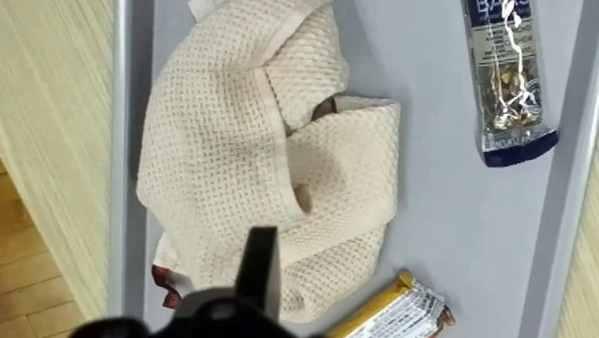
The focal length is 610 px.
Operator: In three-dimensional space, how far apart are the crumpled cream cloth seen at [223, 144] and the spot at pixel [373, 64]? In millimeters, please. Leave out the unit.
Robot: 109
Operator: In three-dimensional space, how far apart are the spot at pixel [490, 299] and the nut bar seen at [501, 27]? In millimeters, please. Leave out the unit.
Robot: 181
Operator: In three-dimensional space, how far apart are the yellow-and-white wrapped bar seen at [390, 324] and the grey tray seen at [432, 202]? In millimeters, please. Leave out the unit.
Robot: 85
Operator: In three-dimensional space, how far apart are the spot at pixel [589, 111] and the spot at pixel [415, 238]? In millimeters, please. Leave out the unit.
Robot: 135
